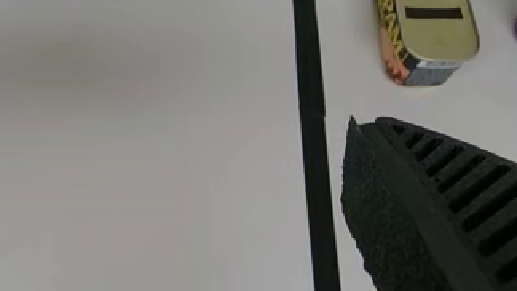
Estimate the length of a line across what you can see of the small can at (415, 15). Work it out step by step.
Physical size ~ 6.7 cm
Edge pixels: (378, 21), (471, 8)
Apparent size = sqrt((471 - 378)**2 + (21 - 8)**2) = 94 px
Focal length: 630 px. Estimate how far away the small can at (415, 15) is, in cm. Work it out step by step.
Depth = focal length * physical size / apparent size = 630 * 6.7 / 94 = 44.9 cm
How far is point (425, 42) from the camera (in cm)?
45.1
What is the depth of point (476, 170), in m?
0.093
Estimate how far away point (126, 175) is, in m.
0.448
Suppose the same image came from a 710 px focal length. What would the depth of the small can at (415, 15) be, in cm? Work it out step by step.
Depth = focal length * physical size / apparent size = 710 * 6.7 / 94 = 50.6 cm
